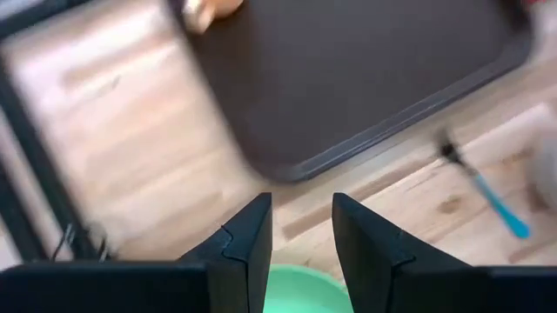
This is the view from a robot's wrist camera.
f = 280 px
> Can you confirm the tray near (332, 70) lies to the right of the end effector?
Yes.
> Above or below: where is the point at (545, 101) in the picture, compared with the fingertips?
The point at (545, 101) appears above the fingertips in the picture.
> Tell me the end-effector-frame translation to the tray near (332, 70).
Move 59 mm to the right, 38 mm up and 311 mm forward.
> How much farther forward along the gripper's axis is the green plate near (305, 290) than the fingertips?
Something like 177 mm.
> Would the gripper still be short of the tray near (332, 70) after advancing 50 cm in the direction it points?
No.
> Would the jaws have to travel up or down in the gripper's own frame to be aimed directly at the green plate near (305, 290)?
It's down in the gripper's frame.
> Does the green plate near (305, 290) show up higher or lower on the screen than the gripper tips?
In the image, the green plate near (305, 290) appears lower than the gripper tips.
